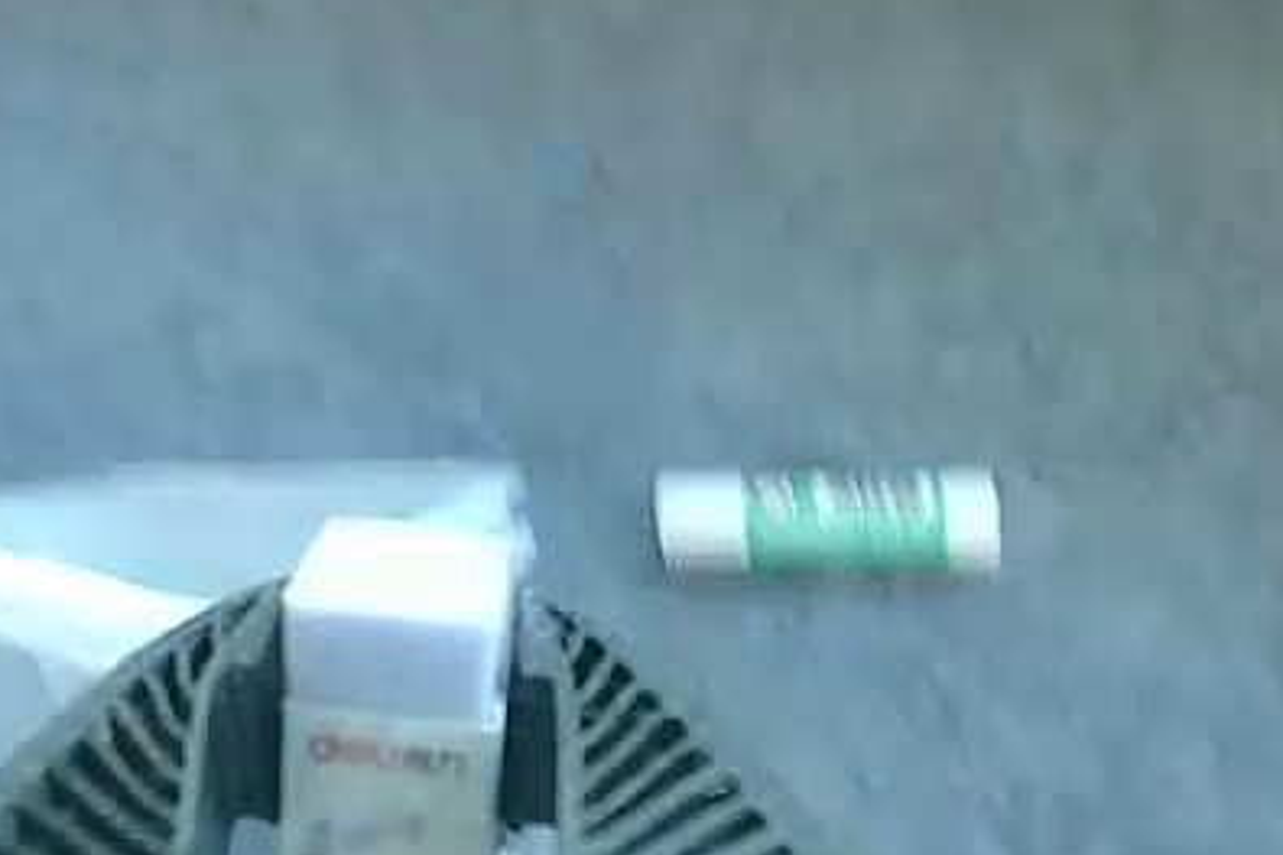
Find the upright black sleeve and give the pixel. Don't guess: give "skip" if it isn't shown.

skip

Is there a white glue stick in this image?

Yes

